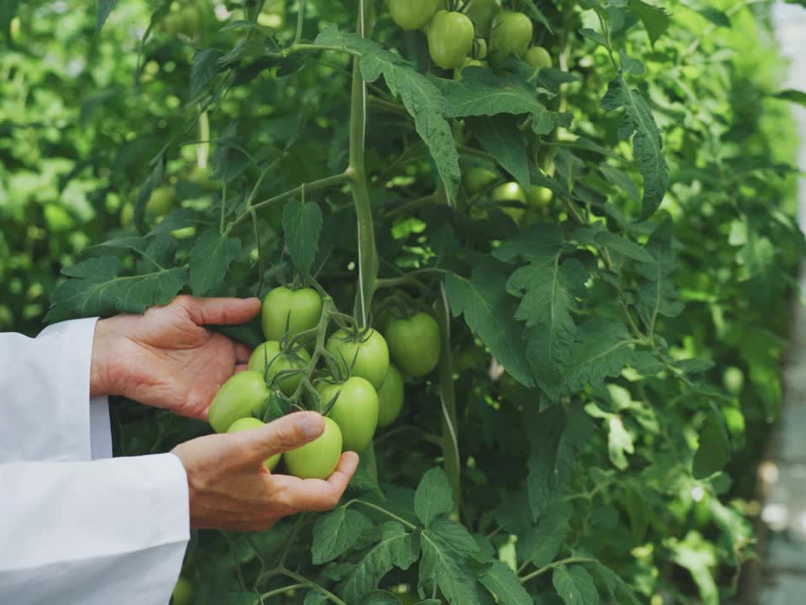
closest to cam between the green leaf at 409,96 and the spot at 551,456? The green leaf at 409,96
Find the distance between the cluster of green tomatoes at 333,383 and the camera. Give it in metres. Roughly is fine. 1.09 m
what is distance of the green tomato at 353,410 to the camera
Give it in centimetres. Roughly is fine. 108 cm
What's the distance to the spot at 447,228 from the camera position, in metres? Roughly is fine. 1.24 m
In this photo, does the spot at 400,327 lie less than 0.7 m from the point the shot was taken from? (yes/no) No
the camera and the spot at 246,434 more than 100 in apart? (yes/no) No
